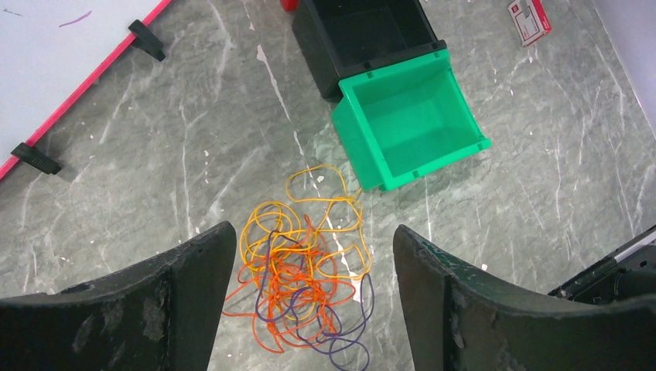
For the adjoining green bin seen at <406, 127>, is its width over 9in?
no
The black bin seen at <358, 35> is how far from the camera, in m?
0.437m
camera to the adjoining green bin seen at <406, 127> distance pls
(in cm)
43.3cm
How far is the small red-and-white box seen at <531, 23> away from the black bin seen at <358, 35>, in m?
0.277m
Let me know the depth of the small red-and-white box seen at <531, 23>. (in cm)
49.6cm
